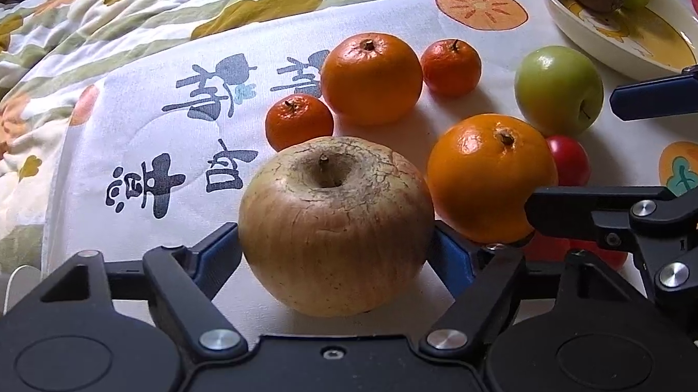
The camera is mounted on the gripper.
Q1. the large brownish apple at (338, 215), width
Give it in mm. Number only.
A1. 65

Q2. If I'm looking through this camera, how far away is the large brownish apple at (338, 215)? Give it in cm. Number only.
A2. 11.3

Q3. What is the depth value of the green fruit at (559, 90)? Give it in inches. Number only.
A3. 7.1

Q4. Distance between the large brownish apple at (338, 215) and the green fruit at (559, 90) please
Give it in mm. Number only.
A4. 146

